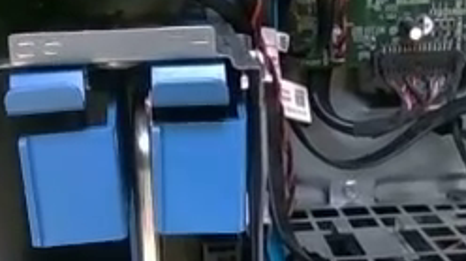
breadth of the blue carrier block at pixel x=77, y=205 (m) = 0.02
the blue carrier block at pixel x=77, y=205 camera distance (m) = 0.17
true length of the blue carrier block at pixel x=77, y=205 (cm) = 4
